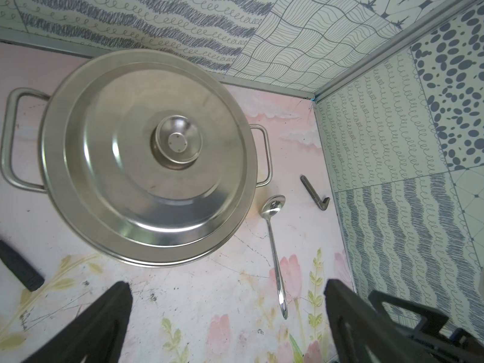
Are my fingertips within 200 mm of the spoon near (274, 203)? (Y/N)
N

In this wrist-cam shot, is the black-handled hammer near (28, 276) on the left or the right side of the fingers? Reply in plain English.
Should be left.

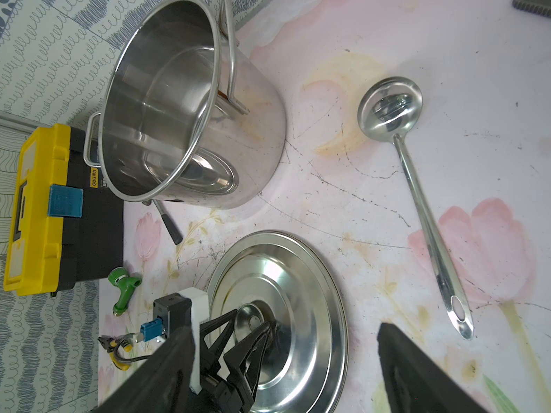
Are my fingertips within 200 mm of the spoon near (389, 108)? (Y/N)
N

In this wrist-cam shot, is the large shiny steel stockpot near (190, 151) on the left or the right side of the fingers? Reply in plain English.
Should be left.

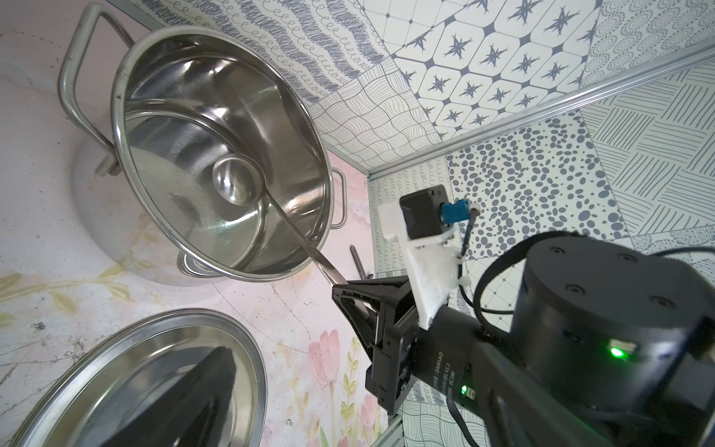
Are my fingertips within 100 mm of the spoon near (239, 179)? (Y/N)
N

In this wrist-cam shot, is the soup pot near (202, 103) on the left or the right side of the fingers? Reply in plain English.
Should be left.

